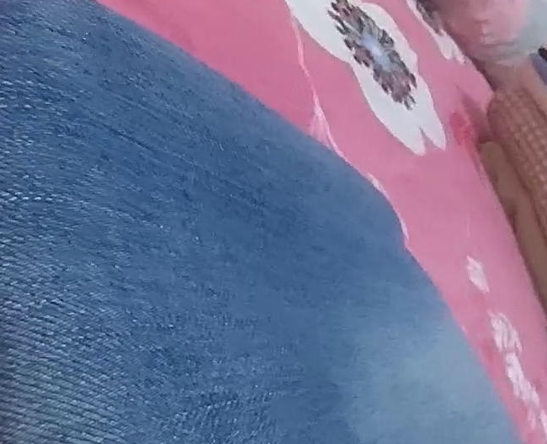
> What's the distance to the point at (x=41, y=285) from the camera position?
Approximately 8.3 cm.
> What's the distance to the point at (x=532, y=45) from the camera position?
Approximately 108.1 cm.
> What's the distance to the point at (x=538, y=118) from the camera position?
Approximately 72.3 cm.
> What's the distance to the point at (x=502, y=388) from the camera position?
Approximately 38.2 cm.
